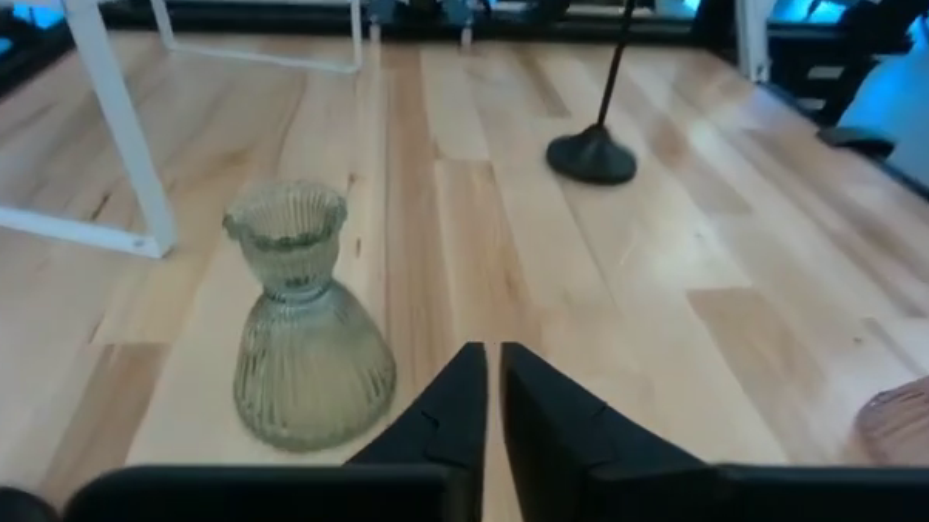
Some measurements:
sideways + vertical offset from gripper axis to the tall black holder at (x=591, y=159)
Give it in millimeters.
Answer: right by 92, then up by 15
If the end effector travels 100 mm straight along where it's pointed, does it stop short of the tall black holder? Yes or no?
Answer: Yes
